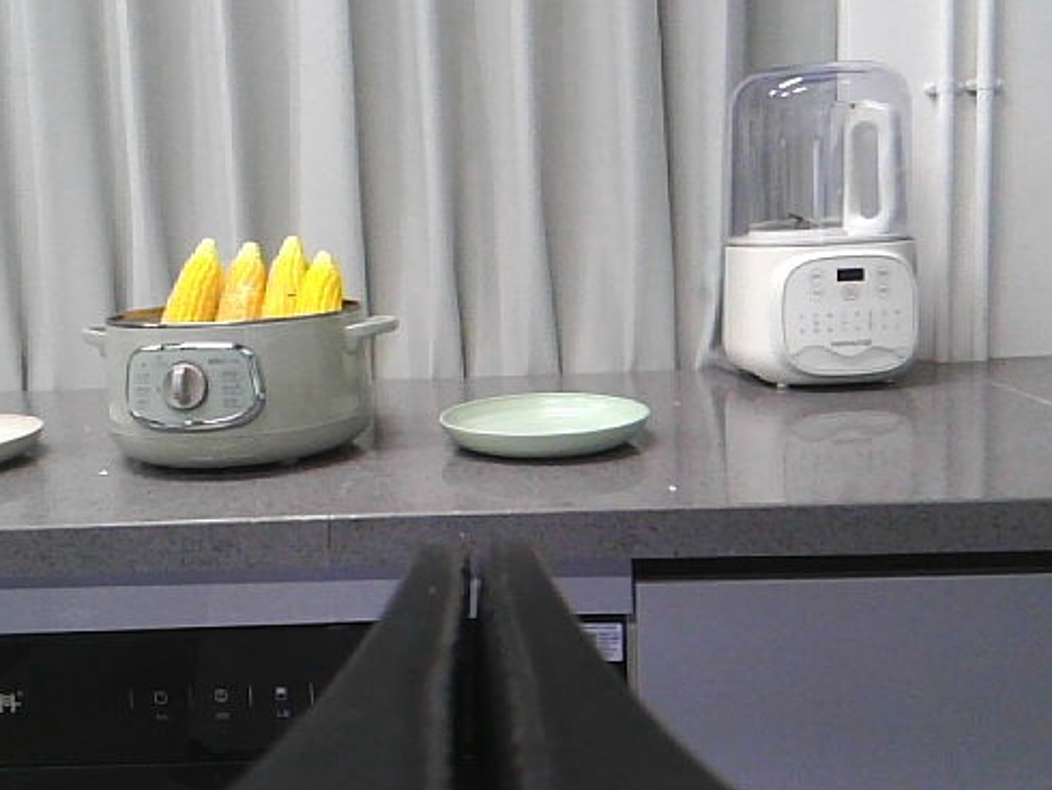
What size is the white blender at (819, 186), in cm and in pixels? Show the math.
Actual span ≈ 35.6 cm
Edge pixels: (819, 65), (819, 383)
Apparent span = 383 - 65 = 318 px
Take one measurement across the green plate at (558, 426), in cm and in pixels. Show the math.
Actual span ≈ 19.3 cm
Edge pixels: (443, 426), (643, 426)
Apparent span = 643 - 443 = 200 px
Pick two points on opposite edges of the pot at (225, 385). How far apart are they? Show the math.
Actual span ≈ 23.0 cm
Edge pixels: (108, 390), (369, 381)
Apparent span = √((369 - 108)² + (390 - 381)²) = 261 px
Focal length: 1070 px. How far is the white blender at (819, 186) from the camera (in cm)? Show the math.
Depth = focal length · actual span / apparent span = 1070 · 35.6 / 318 = 119.8 cm
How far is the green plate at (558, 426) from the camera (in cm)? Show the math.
Depth = focal length · actual span / apparent span = 1070 · 19.3 / 200 = 103.3 cm
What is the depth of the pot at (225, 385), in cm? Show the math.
Depth = focal length · actual span / apparent span = 1070 · 23.0 / 261 = 94.3 cm
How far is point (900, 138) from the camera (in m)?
1.200
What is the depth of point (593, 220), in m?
1.401
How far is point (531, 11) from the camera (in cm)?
134.3
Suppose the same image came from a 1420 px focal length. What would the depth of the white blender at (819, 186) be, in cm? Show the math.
Depth = focal length · actual span / apparent span = 1420 · 35.6 / 318 = 159.0 cm
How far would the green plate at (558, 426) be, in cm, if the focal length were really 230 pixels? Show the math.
Depth = focal length · actual span / apparent span = 230 · 19.3 / 200 = 22.2 cm
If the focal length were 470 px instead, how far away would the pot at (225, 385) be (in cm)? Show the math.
Depth = focal length · actual span / apparent span = 470 · 23.0 / 261 = 41.4 cm
